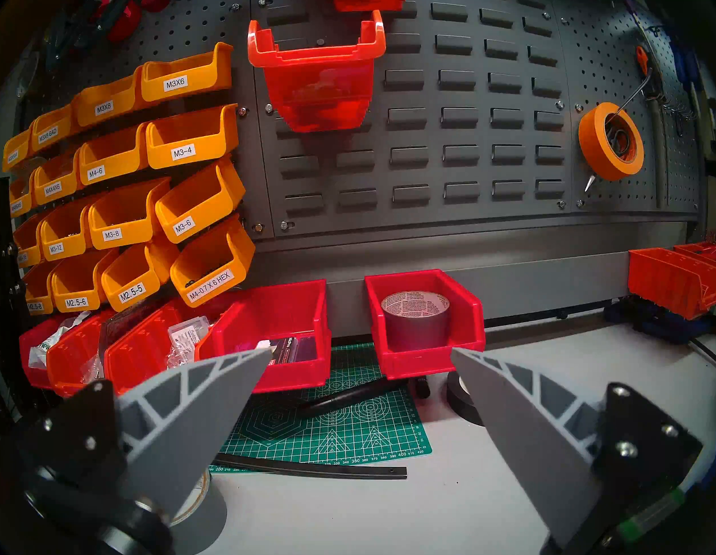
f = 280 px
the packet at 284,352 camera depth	0.306 meters
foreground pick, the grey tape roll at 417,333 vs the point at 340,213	the grey tape roll at 417,333
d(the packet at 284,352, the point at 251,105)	0.312 meters
